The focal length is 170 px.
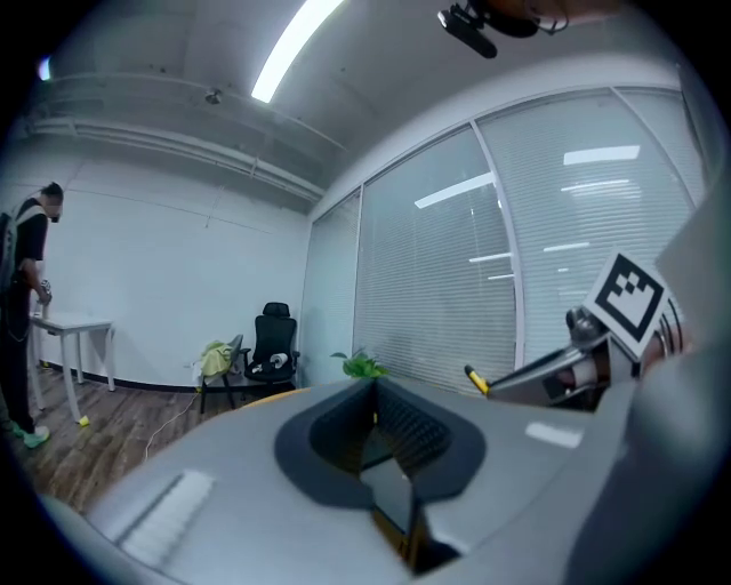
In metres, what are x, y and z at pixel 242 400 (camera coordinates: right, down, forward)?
(-1.423, 1.246, 1.505)

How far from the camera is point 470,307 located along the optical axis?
2.450ft

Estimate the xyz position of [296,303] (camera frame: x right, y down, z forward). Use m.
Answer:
(-1.003, 0.172, 2.304)

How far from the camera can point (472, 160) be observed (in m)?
0.782

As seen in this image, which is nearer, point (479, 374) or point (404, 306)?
point (479, 374)

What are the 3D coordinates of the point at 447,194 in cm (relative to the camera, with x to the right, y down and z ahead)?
(47.4, -57.7, 89.8)

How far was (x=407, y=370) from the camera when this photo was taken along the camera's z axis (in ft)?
3.088

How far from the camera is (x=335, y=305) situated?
156.5 cm

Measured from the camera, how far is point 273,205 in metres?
2.155

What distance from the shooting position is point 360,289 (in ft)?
4.397

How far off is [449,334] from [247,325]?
2.188m

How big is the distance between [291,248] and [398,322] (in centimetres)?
198.2

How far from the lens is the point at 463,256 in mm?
802

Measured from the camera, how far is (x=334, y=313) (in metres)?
1.564

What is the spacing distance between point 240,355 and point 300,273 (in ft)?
4.380

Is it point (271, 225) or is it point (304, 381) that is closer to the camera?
point (304, 381)

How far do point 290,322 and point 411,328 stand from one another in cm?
166.2

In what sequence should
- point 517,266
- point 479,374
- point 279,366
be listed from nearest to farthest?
point 517,266, point 479,374, point 279,366

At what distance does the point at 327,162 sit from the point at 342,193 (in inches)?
36.33

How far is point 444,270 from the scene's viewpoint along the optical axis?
0.869m

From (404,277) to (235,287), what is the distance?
199.0 cm

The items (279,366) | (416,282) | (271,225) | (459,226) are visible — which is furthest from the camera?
(271,225)

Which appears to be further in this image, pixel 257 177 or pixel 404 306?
pixel 257 177
